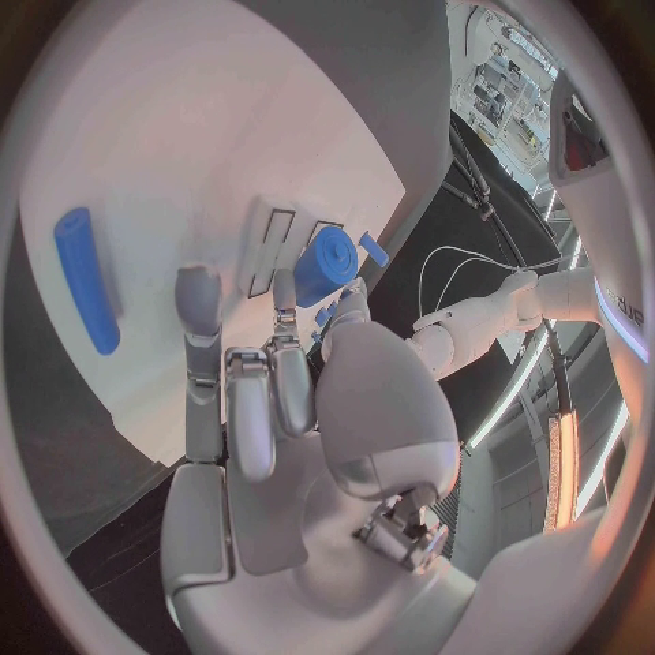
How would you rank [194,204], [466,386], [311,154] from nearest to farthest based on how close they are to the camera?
1. [194,204]
2. [311,154]
3. [466,386]

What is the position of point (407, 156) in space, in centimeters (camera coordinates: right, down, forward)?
(11.1, -17.7, 18.4)

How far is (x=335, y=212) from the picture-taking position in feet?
0.503

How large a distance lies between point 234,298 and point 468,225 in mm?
820

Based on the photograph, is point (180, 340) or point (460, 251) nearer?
point (180, 340)

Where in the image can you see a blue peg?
(86, 280)

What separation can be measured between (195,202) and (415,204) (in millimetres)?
470

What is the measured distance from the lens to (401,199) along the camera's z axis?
27.9 centimetres

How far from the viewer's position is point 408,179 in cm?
24.1

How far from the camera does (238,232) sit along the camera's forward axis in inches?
3.63

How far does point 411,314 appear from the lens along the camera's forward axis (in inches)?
28.71

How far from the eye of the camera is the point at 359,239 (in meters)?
0.235

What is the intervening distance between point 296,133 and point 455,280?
0.794 m

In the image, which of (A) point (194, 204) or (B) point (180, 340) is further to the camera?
(B) point (180, 340)

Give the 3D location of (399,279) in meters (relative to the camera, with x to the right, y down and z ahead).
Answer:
(0.323, -0.159, 0.715)

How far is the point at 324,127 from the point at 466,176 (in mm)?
762

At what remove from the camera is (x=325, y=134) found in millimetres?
89

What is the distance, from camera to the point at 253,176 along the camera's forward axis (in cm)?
7.7
